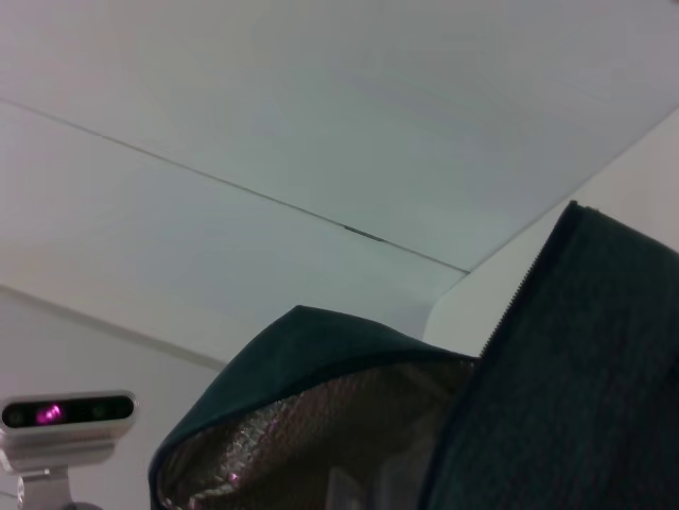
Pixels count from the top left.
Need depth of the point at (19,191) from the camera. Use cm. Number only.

81.8

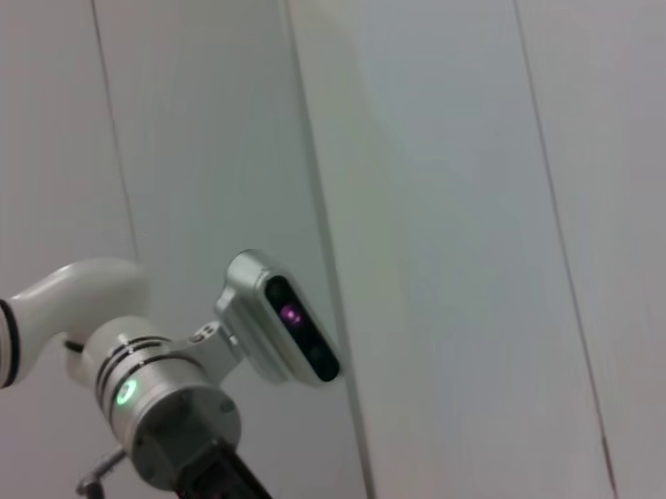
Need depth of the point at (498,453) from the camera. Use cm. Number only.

80.7

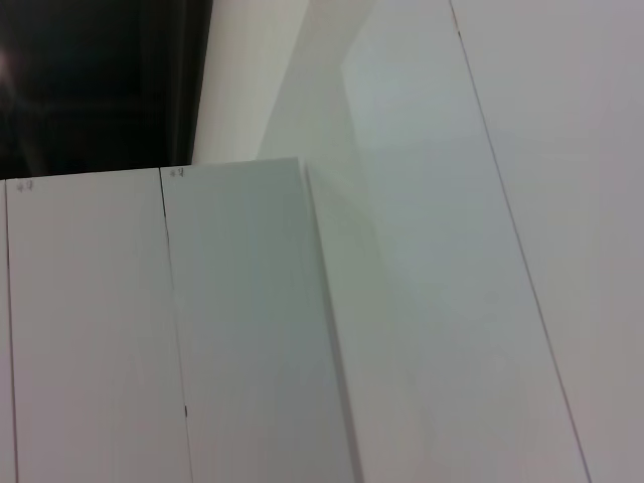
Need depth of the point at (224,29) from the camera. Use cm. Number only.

258.5

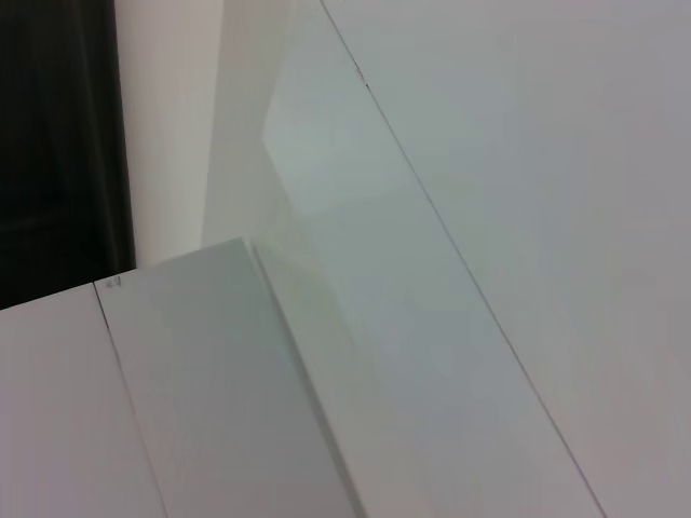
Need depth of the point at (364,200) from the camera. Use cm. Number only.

94.3

